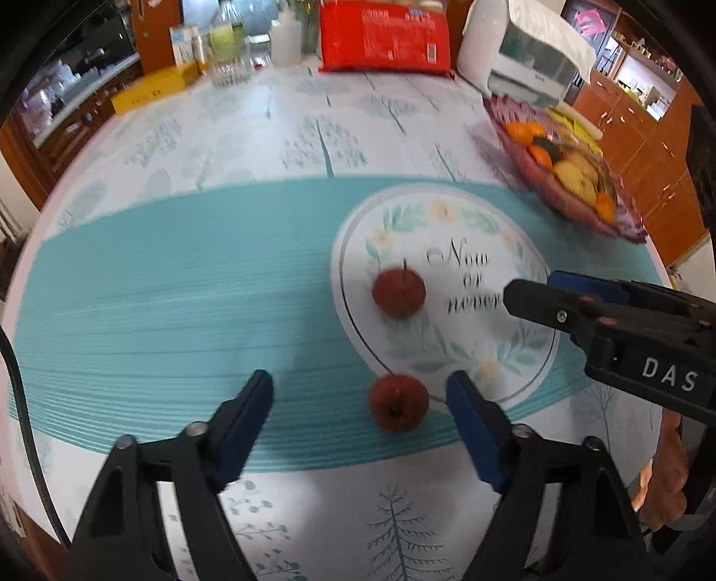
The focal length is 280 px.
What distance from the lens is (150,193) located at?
0.209 meters

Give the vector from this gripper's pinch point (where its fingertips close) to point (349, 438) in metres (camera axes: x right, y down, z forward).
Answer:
(-0.004, 0.043, 0.015)

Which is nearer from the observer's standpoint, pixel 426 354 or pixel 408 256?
pixel 426 354

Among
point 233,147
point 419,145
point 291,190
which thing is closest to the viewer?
point 291,190

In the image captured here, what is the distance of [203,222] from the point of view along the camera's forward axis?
198 millimetres

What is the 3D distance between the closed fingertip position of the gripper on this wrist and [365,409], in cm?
3.7

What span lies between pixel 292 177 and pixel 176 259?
0.125 metres

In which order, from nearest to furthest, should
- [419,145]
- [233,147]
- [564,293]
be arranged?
[564,293] → [233,147] → [419,145]

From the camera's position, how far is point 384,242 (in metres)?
0.207

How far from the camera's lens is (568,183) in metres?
0.213

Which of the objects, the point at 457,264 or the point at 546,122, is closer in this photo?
the point at 457,264

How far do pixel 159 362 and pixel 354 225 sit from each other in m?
0.177

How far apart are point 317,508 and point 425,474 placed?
0.068 metres

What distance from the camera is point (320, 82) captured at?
343mm

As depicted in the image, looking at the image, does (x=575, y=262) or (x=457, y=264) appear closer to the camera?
(x=457, y=264)

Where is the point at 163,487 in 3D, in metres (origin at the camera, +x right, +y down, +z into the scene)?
(-0.123, 0.118, 0.113)

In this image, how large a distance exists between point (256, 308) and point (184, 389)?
74 millimetres

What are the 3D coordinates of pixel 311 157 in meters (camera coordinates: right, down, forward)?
(-0.045, -0.144, 0.244)

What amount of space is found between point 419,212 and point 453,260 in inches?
2.10

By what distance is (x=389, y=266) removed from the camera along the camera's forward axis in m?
0.197

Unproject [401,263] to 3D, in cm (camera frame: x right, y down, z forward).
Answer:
(3.3, -2.9, 20.0)

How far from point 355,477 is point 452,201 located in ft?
0.789

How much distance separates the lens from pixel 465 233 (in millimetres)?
222

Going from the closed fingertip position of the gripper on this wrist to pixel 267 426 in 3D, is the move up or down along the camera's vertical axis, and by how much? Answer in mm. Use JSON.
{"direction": "down", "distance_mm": 37}

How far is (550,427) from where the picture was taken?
156 millimetres

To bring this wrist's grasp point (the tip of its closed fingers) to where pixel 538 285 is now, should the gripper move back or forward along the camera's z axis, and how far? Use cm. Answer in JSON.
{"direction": "back", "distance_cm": 1.9}

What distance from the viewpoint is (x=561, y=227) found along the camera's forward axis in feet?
0.833
